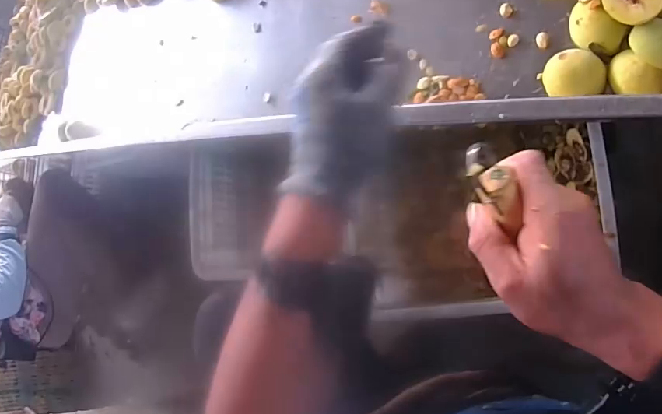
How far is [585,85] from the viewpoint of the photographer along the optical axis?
1.322ft

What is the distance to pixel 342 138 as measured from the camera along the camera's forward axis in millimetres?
346

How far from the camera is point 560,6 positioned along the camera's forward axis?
42.3 centimetres

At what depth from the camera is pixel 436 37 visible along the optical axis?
0.498m

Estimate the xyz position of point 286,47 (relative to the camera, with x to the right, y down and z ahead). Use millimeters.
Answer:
(-65, -212, 620)

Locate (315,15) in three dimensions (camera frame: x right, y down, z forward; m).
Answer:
(-0.027, -0.250, 0.600)

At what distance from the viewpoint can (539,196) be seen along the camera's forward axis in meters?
0.273

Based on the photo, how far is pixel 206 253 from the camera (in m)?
0.919

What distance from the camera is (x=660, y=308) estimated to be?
0.258m

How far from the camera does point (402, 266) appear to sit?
75.5 cm

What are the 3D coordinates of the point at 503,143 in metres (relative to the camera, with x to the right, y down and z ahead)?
(0.265, -0.099, 0.702)

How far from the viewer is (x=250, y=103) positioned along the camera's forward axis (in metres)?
0.653
